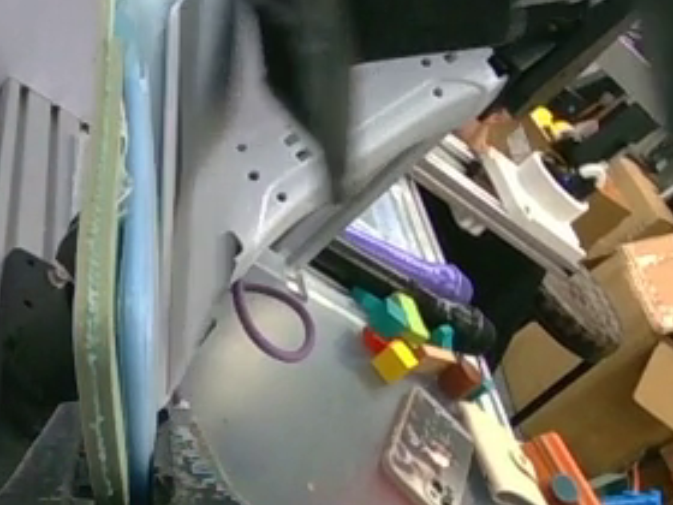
[request] Do you think the spot at (469, 347) or the spot at (18, 123) is closer to the camera?
[reply] the spot at (18, 123)
[request] Estimate the true distance between the spot at (49, 13) and the spot at (508, 277). No need to be exact.
[reply] around 98 centimetres
[request] What's the depth of the spot at (32, 15) in this frame? No need to be exact.
[reply] around 78 centimetres
[request] The spot at (32, 15) to the spot at (436, 188), how far? No need to be exact.
[reply] around 77 centimetres
[request] Which is farther away in this picture, the spot at (92, 467) or the spot at (508, 277)?
[reply] the spot at (508, 277)
